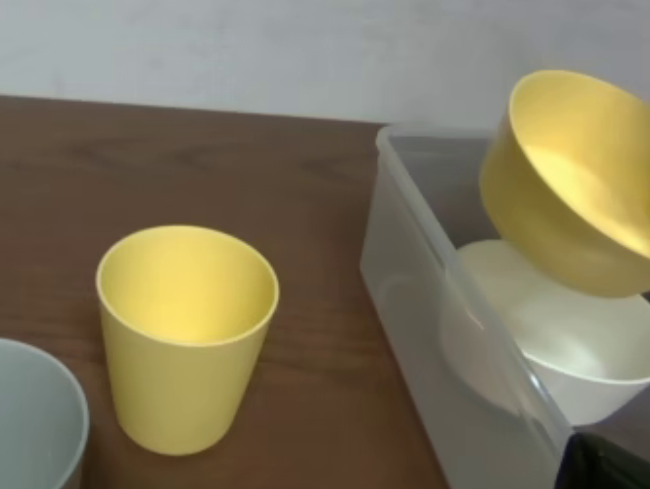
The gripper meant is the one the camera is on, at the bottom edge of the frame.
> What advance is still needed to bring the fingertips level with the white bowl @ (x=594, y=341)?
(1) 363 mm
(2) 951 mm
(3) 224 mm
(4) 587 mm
(3)
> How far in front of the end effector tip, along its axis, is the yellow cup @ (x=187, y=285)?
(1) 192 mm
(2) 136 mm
(1)
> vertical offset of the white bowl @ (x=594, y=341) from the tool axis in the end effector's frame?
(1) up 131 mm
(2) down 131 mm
(2)
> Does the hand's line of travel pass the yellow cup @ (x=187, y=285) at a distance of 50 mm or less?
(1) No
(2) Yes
(1)
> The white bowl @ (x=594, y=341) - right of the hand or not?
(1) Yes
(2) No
(1)
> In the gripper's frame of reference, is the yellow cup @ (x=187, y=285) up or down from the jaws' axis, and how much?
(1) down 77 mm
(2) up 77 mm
(1)
